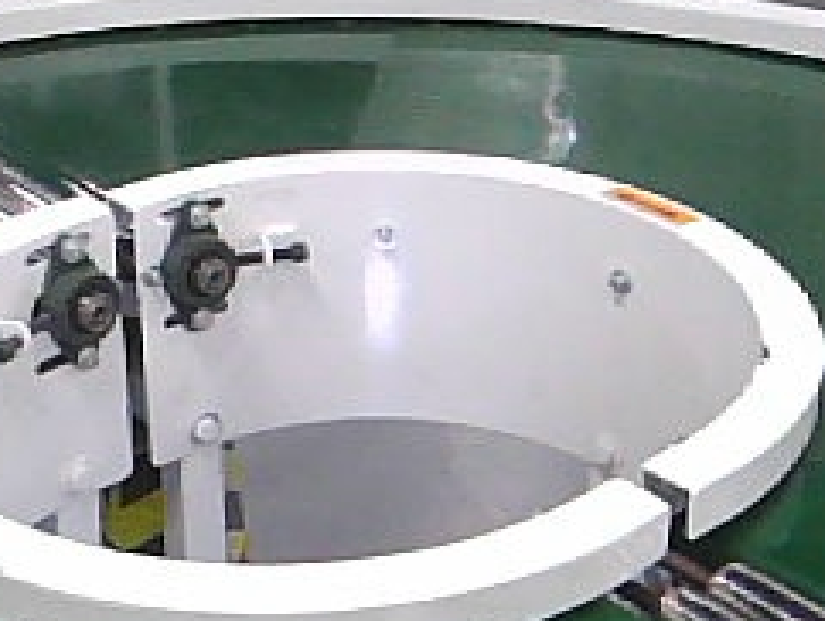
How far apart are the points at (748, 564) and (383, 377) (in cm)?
53.2
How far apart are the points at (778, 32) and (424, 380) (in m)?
0.58
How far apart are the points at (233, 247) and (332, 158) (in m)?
0.11
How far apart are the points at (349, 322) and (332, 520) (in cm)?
101.6
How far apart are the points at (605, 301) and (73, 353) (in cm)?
40.6
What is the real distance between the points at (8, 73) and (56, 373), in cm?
61.0
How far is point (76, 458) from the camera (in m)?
1.29
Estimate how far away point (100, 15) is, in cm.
177.2
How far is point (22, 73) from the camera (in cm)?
175.6
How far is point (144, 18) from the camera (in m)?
1.78
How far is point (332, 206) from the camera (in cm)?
133.9
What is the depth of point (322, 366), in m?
1.41
